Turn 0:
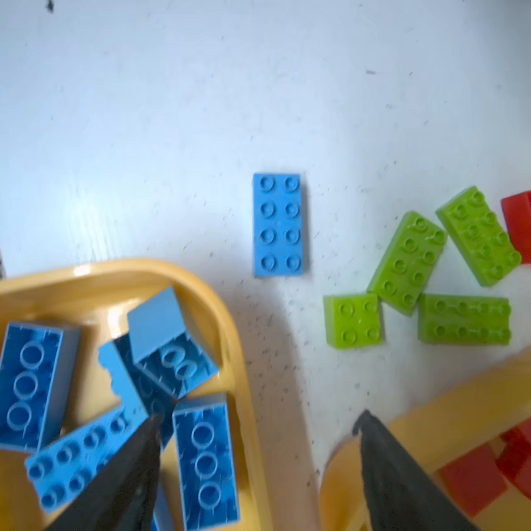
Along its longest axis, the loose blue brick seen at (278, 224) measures 6.3 centimeters.
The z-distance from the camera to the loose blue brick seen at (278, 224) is 19.4 centimeters.
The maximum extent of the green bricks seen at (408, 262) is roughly 6.2 centimeters.
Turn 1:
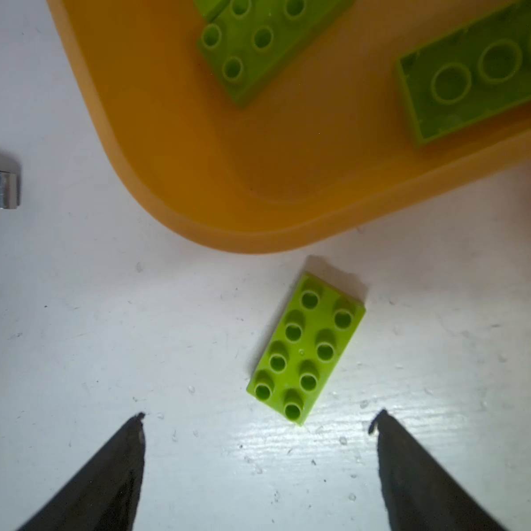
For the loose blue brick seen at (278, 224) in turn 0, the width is 3.2 centimeters.
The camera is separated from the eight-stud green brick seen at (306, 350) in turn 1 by 14.0 centimeters.
